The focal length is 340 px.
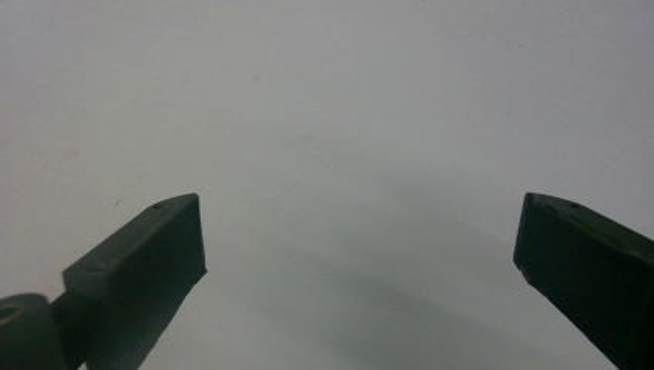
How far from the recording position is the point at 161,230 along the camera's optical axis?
0.07 meters

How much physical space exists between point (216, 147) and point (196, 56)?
2.97 inches

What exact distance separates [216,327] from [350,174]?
0.317ft

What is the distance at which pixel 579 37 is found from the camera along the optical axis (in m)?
0.21

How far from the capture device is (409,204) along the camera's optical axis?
0.17 metres

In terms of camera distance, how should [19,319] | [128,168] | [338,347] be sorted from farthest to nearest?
[128,168] > [338,347] > [19,319]

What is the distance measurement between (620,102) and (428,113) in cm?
11.1

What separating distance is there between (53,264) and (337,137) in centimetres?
15.6

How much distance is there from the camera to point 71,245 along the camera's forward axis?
0.17 meters

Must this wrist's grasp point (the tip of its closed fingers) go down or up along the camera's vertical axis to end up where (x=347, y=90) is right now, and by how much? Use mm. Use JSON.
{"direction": "up", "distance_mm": 63}

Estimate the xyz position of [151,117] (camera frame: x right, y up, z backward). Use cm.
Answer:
(-10.4, 4.0, -19.9)

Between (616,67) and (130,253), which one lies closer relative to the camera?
(130,253)

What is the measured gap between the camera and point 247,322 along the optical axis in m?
0.15

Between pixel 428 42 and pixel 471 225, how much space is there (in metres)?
0.12

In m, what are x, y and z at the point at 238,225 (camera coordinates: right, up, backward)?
(-0.044, -0.021, -0.167)

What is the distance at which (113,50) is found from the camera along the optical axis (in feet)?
0.75

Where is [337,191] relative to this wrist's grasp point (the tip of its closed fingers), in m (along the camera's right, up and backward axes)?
(-0.003, 0.003, -0.061)

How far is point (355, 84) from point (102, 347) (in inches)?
7.11

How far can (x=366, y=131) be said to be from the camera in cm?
18.8

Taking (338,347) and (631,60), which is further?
(631,60)

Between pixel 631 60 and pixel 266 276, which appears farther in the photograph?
pixel 631 60

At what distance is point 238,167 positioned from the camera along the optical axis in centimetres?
18.2

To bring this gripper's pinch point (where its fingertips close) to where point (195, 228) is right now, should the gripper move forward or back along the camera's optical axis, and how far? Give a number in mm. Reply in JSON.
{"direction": "back", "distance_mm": 28}

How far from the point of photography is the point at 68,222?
0.562ft

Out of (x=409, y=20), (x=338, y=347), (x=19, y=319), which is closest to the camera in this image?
(x=19, y=319)

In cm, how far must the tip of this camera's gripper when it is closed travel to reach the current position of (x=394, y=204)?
6.3

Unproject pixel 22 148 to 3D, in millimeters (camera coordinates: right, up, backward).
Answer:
(-176, 21, -192)
